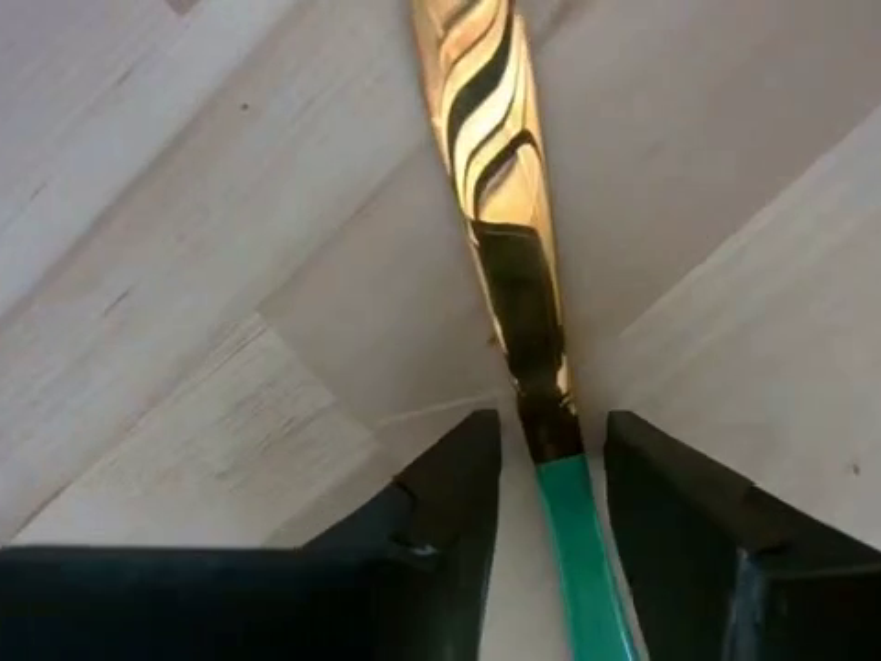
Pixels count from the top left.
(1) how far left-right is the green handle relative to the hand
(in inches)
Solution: From here, 0.4 inches to the right.
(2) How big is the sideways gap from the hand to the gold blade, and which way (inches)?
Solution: About 0.4 inches to the left, I think.
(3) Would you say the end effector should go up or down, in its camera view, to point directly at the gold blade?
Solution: Up, toward the gold blade.
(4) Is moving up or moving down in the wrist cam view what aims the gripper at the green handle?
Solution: Go down to aim at the green handle.
